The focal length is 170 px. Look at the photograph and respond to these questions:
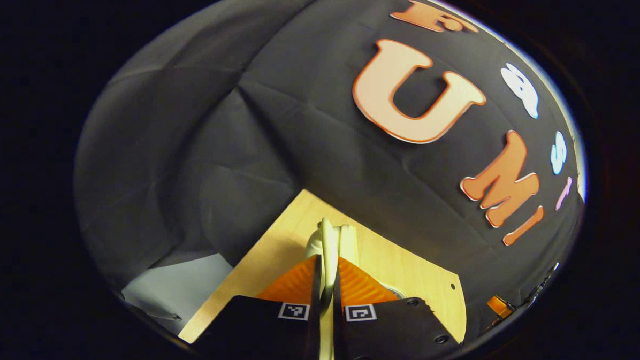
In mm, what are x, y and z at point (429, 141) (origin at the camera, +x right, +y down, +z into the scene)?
(314, -130, 406)

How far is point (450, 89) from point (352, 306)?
54.5 centimetres

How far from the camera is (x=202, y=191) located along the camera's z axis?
0.576 meters

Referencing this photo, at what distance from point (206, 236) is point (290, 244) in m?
0.524

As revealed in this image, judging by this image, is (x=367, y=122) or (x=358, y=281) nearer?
(x=358, y=281)

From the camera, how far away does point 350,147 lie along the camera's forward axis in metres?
0.520

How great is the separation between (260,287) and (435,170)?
0.605 meters

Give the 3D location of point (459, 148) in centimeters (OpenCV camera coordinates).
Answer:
(42.9, -11.5, 38.7)

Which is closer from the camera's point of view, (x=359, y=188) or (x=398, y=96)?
(x=398, y=96)

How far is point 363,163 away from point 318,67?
1.243ft

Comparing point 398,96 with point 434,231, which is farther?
point 434,231

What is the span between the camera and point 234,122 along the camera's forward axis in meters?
0.523

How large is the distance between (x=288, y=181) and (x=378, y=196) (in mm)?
356

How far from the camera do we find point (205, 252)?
66.8 cm

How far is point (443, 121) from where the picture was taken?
1.165 feet

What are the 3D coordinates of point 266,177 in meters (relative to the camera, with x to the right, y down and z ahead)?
(-0.215, -0.013, 0.659)

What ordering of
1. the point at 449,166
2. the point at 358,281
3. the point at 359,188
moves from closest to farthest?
the point at 358,281
the point at 449,166
the point at 359,188

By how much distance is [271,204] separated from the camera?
0.698m

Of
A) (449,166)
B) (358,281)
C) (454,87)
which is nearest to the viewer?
(358,281)

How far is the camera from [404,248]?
2.174 ft

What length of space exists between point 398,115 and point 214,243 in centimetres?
95.3

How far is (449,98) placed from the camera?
0.310 m

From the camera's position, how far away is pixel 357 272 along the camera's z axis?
0.100 m
